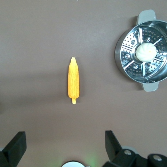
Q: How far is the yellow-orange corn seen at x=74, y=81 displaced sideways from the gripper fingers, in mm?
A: 12 to the right
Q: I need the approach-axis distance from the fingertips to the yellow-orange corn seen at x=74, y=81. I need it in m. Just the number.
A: 0.41
